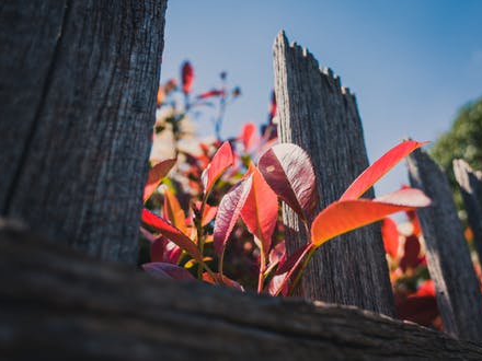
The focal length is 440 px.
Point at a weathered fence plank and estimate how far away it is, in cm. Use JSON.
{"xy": [333, 172], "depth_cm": 49.2}
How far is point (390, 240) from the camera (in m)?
0.658
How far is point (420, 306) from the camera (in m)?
0.610
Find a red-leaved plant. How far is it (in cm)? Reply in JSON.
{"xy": [263, 213], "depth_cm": 36.6}
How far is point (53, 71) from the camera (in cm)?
29.2
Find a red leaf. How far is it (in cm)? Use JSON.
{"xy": [362, 213], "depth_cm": 28.1}
